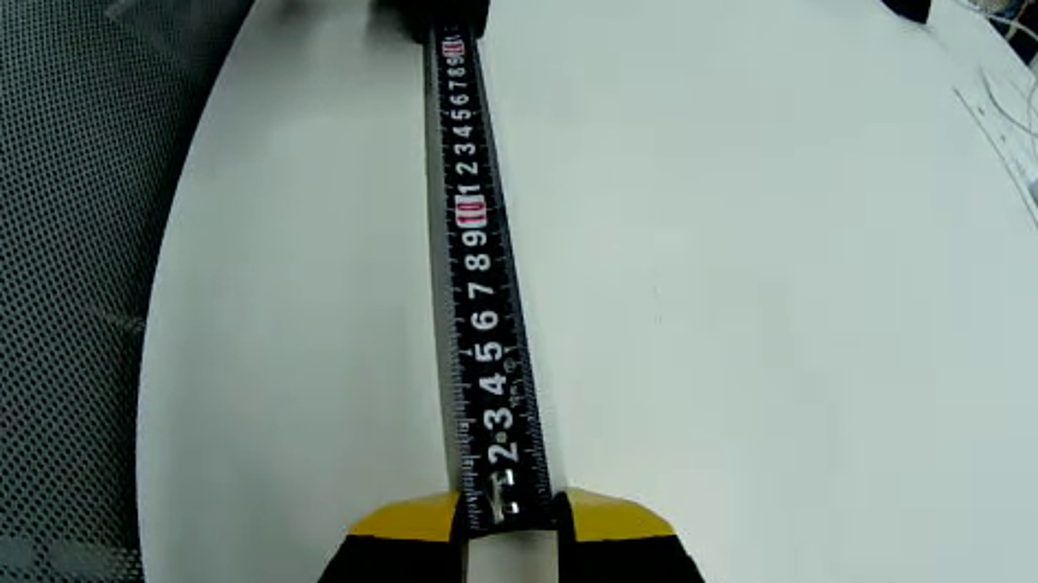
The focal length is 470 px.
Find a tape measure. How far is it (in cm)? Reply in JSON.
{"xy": [491, 395], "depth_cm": 12.8}
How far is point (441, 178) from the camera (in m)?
0.164
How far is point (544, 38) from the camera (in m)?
0.223
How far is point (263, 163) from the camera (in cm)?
18.7
